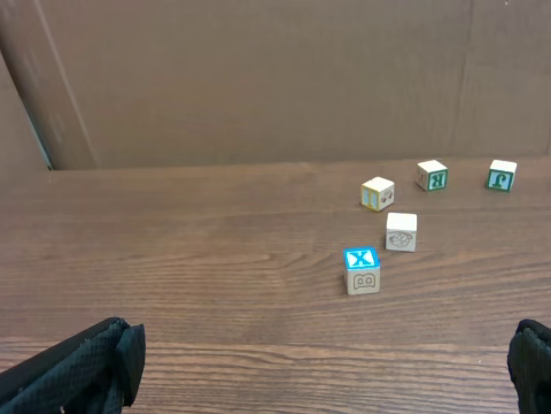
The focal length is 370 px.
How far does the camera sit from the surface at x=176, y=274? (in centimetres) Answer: 40.6
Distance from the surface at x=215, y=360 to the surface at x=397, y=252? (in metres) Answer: 0.211
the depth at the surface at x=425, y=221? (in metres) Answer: 0.433
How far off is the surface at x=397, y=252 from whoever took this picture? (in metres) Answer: 0.387
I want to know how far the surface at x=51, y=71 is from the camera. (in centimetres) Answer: 69.1
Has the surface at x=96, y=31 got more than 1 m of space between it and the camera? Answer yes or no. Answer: No.
